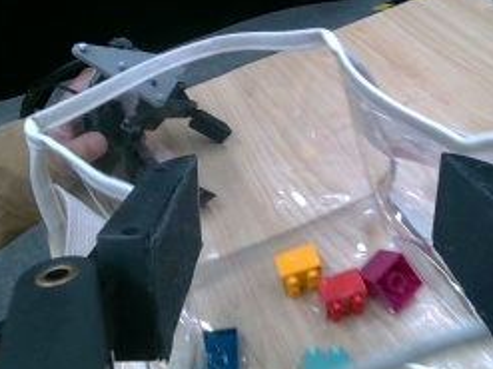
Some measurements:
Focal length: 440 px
<question>Give your best guess for how wide the orange brick @ (298, 268) is.
1) 0.030 m
2) 0.059 m</question>
<answer>1</answer>
<question>To grasp the red brick @ (342, 296), what opening width is needed?
1) 0.031 m
2) 0.085 m
3) 0.043 m
4) 0.060 m</question>
<answer>1</answer>
<question>How much distance lies between the red brick @ (342, 296) and the orange brick @ (298, 268), point to point?
1) 0.073 m
2) 0.037 m
3) 0.145 m</question>
<answer>2</answer>
